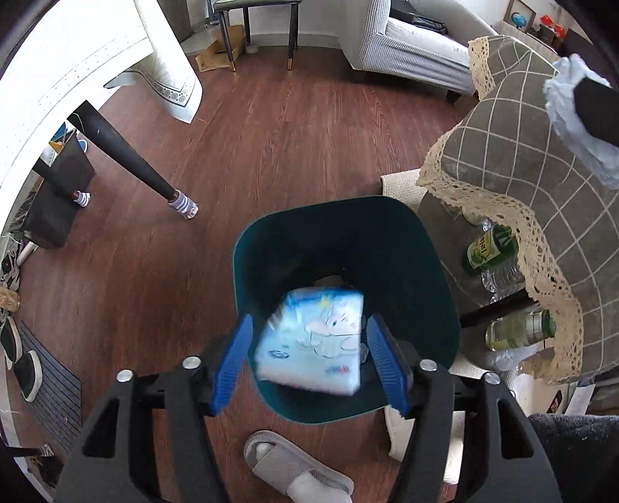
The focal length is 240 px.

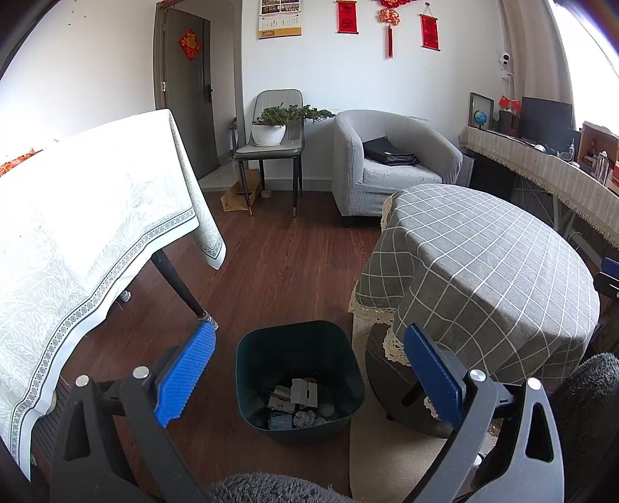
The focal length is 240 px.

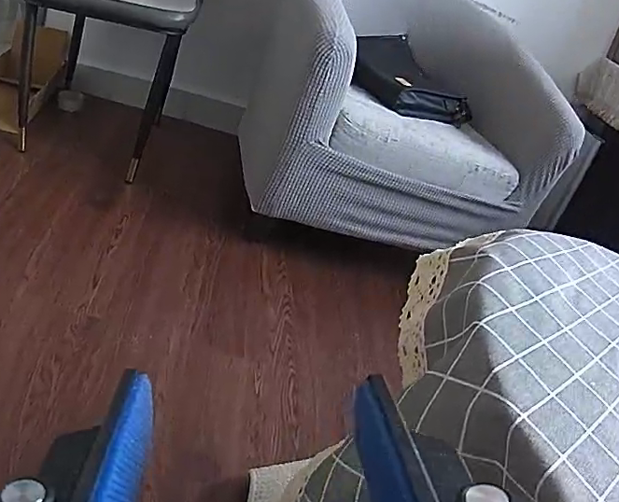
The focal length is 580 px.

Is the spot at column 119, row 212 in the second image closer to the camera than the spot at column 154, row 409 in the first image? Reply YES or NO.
YES
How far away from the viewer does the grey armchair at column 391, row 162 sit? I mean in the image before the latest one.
1.232 m
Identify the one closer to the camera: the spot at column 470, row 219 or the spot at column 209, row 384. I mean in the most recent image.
the spot at column 209, row 384
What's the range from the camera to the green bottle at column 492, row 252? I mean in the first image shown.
0.317 m
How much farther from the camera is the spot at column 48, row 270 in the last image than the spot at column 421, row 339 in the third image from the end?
0.706 m
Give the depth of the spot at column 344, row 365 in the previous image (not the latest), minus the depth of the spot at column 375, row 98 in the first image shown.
-0.349 m
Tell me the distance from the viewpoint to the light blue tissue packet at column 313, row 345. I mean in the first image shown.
0.102 m
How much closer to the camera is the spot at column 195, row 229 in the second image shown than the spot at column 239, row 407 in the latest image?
0.352 m
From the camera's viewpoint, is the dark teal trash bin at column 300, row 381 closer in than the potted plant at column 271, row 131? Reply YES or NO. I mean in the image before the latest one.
YES
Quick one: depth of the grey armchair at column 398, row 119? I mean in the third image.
1.225 m
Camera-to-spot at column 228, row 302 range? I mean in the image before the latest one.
0.901 m
